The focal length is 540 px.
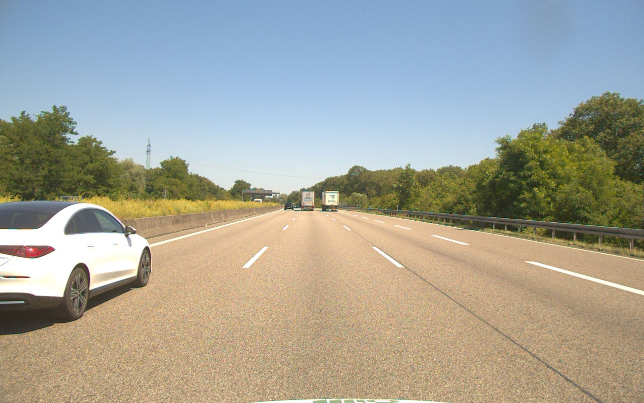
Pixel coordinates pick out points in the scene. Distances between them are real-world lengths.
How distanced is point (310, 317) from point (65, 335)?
2957 millimetres

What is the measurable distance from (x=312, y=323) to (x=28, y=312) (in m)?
3.21

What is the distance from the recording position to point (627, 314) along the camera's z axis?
761cm

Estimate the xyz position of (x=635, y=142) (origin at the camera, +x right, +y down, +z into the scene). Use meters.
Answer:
(37.86, -6.53, 66.45)

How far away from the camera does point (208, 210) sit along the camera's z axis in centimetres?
3777

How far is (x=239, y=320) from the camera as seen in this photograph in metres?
7.03

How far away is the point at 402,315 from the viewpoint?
752cm

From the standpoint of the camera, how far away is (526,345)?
5.87 meters

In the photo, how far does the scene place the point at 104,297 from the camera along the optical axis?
25.5 feet

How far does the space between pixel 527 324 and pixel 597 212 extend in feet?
63.1

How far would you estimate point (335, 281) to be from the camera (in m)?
10.6

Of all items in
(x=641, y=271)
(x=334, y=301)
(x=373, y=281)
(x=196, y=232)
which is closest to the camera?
(x=334, y=301)

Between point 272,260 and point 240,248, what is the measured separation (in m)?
3.99

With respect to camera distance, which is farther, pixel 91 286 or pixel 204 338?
pixel 91 286

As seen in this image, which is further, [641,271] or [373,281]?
[641,271]

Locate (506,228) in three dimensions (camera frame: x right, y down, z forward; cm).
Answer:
(1006, 162, 3045)

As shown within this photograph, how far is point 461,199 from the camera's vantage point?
45757 millimetres

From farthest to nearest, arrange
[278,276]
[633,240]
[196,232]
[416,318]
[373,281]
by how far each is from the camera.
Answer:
[196,232] → [633,240] → [278,276] → [373,281] → [416,318]

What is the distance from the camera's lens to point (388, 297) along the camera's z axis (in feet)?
28.9

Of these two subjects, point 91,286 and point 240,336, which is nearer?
point 240,336

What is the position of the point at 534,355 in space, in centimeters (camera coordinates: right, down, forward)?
(210, 152, 550)

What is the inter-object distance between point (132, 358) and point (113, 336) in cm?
108

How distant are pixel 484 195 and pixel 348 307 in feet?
106
